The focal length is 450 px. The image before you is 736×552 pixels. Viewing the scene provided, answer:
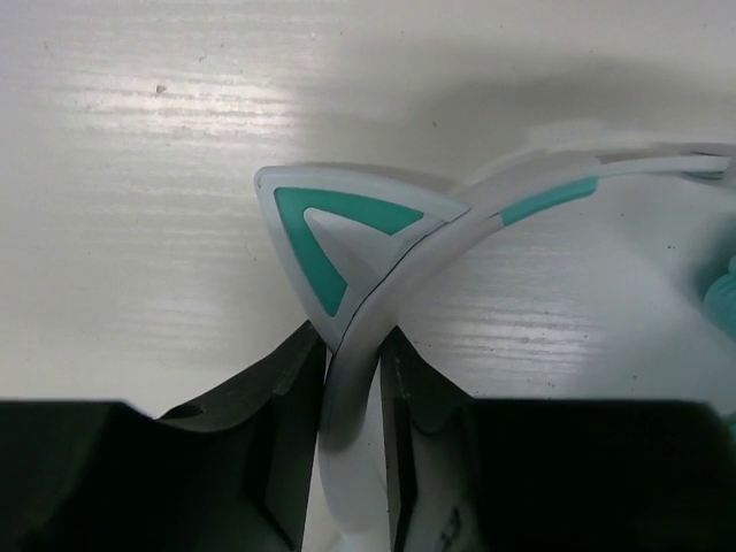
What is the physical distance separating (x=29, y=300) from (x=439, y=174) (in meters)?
0.13

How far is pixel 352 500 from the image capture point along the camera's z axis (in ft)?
0.53

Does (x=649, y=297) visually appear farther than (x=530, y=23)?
Yes

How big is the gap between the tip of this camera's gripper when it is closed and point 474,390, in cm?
5.1

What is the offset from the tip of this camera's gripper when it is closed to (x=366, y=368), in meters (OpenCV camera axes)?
(0.006, 0.011, -0.010)

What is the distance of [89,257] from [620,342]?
0.582 feet

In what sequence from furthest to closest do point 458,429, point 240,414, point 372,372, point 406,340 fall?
point 372,372
point 406,340
point 240,414
point 458,429

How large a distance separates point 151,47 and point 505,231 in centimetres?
11.4

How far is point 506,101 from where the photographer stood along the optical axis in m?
0.13

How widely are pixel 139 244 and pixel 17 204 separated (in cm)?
3.6

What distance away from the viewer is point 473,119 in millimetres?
131

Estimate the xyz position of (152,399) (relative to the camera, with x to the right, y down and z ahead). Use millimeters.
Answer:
(-75, 41, 155)

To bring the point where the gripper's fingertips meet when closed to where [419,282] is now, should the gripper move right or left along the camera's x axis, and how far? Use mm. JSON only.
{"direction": "right", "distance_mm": 22}

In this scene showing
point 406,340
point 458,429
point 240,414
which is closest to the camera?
point 458,429

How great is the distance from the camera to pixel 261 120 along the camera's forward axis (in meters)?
0.13

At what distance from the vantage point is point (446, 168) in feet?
0.44

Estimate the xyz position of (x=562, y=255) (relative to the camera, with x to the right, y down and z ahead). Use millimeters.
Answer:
(63, -8, 146)

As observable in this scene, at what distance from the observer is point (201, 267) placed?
14.0 centimetres

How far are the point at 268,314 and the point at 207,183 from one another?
4.5 centimetres

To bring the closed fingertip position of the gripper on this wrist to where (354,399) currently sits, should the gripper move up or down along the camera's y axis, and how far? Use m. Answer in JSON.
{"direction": "down", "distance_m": 0.021}

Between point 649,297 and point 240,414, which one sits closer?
point 240,414

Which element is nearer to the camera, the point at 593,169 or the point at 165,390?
the point at 593,169

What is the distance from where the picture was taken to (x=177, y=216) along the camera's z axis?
0.14 meters

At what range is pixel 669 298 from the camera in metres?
0.15

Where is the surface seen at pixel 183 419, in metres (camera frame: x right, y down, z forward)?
(-0.029, 0.022, 0.070)

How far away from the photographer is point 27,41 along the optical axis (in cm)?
11.8

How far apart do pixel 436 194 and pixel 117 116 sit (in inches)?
3.62
